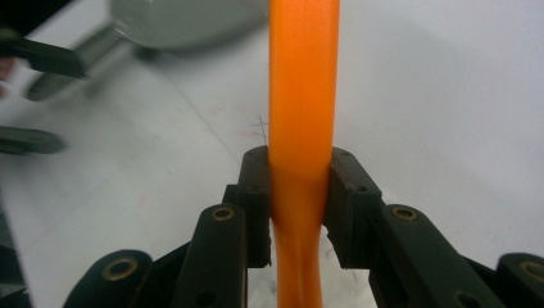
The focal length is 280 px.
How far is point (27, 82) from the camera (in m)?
0.307
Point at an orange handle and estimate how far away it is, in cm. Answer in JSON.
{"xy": [303, 18], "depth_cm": 8.0}
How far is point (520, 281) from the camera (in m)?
0.053
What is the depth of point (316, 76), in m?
0.084
